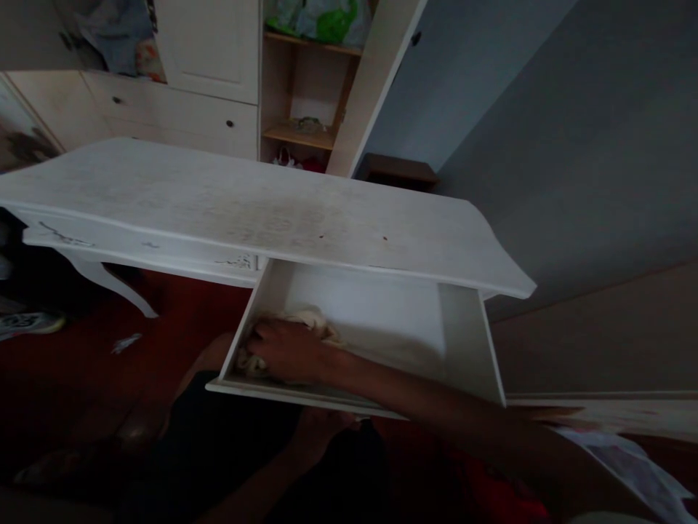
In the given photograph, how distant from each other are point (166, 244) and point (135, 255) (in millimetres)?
110

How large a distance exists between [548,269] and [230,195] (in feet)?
3.347

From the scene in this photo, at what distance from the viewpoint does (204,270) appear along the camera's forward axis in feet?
1.404

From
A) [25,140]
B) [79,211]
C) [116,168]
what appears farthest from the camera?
[25,140]

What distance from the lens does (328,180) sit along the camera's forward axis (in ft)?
1.888

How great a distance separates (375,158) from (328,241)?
1688 millimetres

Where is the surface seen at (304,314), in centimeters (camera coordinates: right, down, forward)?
(-7.5, 11.5, 36.6)

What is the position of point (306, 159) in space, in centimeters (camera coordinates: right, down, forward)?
(-30.6, -94.7, 154.8)

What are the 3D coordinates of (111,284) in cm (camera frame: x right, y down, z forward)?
(-68.6, 8.8, 53.3)

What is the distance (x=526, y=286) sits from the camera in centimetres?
46.2

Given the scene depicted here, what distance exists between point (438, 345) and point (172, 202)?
60.5cm

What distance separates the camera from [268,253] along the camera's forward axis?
0.343 metres

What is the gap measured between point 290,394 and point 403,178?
177.3 centimetres

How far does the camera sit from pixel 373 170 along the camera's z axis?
1.650 m

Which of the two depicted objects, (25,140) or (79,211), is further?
(25,140)

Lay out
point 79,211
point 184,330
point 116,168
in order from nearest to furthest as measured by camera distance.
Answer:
point 79,211 < point 116,168 < point 184,330

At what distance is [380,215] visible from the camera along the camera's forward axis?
0.509 metres

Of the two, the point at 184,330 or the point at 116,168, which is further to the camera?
the point at 184,330

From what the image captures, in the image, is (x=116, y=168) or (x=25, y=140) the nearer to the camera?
(x=116, y=168)

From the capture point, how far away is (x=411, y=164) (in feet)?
5.983

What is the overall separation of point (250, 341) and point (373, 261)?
0.254 metres

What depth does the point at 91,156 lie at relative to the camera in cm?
39.4

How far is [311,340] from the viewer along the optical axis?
29.2 centimetres
